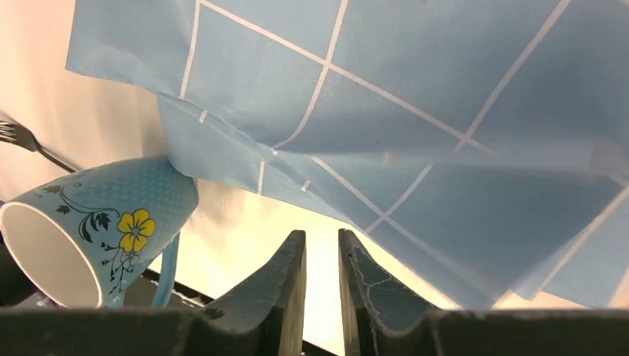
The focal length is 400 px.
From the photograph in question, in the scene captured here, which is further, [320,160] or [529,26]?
[320,160]

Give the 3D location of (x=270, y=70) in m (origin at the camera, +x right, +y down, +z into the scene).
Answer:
(-0.025, -0.061, 0.232)

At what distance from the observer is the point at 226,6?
0.731 feet

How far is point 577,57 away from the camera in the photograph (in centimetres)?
15.6

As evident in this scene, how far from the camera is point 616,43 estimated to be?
14.6cm

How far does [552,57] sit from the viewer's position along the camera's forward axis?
0.16 meters

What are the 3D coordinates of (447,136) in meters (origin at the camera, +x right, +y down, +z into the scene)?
(0.069, -0.021, 0.206)

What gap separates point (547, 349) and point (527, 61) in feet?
0.54

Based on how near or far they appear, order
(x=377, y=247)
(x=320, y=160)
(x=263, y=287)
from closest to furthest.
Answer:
(x=263, y=287), (x=320, y=160), (x=377, y=247)

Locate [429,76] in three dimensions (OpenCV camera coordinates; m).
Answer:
(0.055, -0.048, 0.194)

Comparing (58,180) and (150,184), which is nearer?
(58,180)

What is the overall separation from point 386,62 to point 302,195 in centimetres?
10.0

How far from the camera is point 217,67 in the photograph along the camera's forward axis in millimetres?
244

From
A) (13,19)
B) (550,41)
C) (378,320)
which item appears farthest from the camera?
(13,19)

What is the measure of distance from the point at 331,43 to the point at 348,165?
69 mm

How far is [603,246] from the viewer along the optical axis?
195mm

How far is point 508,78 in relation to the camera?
17.6 cm

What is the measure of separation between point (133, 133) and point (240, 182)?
0.348 feet

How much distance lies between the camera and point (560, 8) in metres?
0.15

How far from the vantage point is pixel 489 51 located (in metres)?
0.17

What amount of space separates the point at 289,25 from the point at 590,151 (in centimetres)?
15.7

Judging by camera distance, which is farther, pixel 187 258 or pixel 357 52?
pixel 187 258

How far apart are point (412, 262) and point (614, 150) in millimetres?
118
